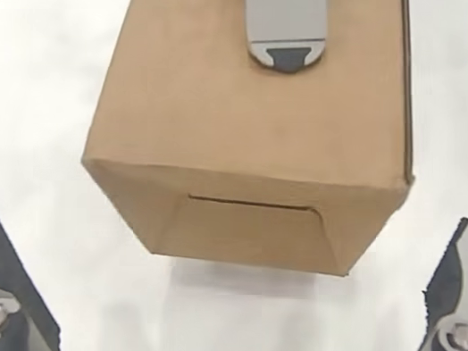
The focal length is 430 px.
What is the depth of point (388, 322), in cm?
18.8
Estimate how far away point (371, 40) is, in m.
0.114
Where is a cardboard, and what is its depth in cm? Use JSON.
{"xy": [220, 156], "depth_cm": 10.5}
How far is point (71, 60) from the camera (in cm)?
28.6
